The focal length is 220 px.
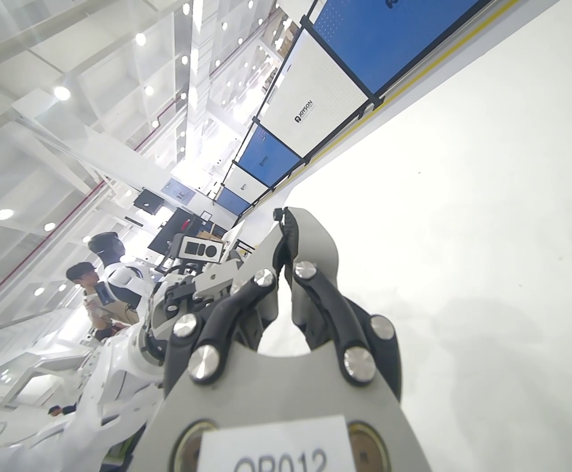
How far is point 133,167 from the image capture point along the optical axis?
4.99 meters

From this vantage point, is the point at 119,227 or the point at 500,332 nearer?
the point at 500,332

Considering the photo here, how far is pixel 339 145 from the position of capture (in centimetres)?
256.9

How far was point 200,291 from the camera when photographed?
0.713 ft

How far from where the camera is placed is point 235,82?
6.56 meters

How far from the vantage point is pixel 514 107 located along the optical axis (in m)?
0.24

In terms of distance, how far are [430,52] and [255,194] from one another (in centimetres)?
373.5

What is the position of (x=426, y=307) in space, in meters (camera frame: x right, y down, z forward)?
(0.132, 0.081, 0.194)

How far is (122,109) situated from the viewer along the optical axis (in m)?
5.57

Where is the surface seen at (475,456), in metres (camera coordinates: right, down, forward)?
(0.115, 0.145, 0.122)

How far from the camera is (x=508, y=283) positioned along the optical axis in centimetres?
15.7

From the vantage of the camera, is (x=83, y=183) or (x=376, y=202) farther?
(x=83, y=183)

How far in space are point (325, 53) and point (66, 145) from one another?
19.455ft

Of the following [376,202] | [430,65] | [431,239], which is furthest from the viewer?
[430,65]

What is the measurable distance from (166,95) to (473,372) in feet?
27.61

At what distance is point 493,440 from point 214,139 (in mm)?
7566

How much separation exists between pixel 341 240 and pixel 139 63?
7708 millimetres

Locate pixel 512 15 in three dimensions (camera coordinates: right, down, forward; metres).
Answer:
(1.342, -1.256, 1.198)

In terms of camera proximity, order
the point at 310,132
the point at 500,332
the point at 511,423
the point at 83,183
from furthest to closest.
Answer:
the point at 83,183
the point at 310,132
the point at 500,332
the point at 511,423

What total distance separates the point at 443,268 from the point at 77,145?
22.706ft

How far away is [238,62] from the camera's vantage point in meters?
6.50

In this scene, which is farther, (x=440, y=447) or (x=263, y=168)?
(x=263, y=168)

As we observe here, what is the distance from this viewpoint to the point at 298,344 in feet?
1.00
